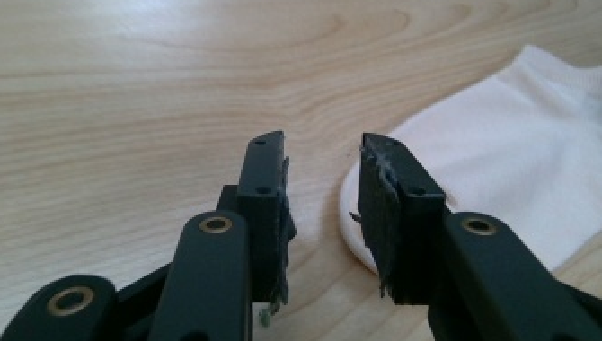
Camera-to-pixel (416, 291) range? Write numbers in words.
eight centimetres

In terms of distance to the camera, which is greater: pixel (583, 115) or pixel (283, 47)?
pixel (583, 115)

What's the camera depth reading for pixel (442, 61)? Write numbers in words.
nineteen centimetres

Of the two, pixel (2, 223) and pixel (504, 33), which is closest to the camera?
pixel (2, 223)

